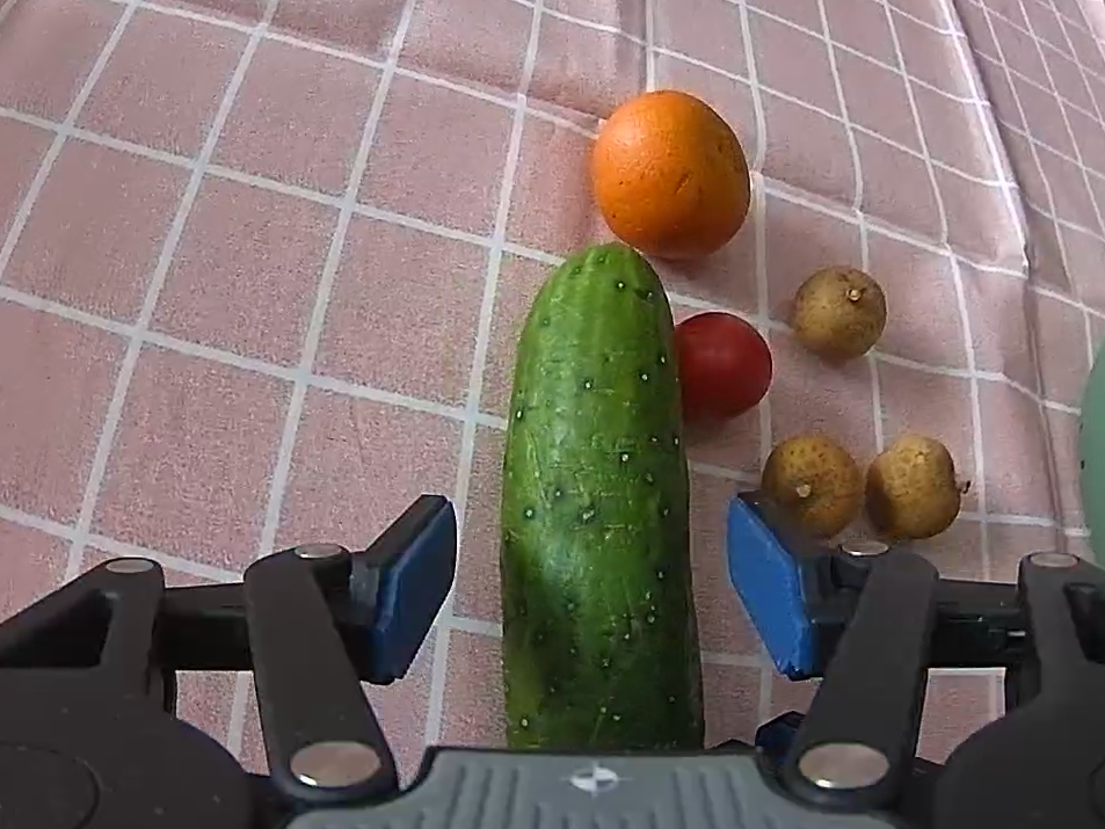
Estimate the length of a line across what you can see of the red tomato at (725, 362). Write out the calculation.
True size ≈ 2.5 cm
Edges: (720, 312), (731, 418)
Apparent size = sqrt((731 - 720)^2 + (418 - 312)^2) = 107 px
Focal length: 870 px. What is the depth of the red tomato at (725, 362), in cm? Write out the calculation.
Distance from the camera = focal length * true size / apparent size = 870 * 2.5 / 107 = 20.3 cm
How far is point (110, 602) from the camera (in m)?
0.081
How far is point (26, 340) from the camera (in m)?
0.159
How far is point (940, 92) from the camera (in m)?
0.336
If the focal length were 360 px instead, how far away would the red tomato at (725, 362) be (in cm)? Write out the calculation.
Distance from the camera = focal length * true size / apparent size = 360 * 2.5 / 107 = 8.4 cm
